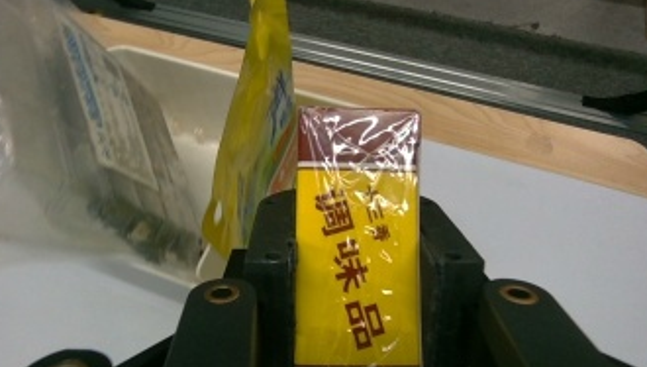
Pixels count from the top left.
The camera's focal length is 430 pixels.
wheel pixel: Not visible
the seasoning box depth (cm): 8.3
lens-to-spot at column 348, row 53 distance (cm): 127.3
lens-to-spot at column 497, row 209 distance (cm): 35.1
